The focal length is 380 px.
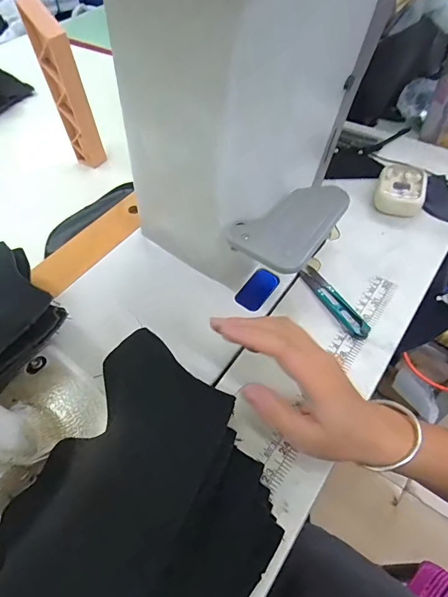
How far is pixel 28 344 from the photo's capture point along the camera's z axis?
29.4 centimetres

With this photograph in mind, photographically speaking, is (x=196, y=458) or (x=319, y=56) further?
(x=319, y=56)

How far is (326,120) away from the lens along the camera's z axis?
0.355 m

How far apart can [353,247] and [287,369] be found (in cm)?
23.3

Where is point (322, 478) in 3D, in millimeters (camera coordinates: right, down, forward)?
(74, 136, 284)

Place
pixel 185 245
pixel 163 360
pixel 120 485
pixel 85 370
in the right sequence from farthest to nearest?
pixel 185 245
pixel 85 370
pixel 163 360
pixel 120 485

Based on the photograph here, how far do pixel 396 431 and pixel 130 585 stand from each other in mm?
207

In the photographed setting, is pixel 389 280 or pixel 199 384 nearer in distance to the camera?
pixel 199 384

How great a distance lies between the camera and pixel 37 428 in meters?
0.286

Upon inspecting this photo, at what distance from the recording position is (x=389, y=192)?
0.446 metres

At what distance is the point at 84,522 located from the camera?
0.233 meters

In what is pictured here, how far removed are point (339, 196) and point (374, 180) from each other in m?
0.156

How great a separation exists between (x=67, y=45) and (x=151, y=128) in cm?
24.8

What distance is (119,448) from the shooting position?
26.2cm

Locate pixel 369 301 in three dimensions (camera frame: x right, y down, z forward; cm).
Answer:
(14.9, 0.3, 38.5)

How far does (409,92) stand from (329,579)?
734 mm

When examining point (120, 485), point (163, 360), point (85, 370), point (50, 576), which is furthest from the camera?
point (85, 370)

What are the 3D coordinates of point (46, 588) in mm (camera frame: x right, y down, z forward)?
(-97, 159, 207)

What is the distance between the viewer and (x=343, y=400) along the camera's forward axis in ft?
0.853

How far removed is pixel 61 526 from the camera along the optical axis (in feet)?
0.748

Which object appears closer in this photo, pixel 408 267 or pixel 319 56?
pixel 319 56

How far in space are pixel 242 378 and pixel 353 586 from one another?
0.285 metres

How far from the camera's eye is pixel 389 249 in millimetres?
420
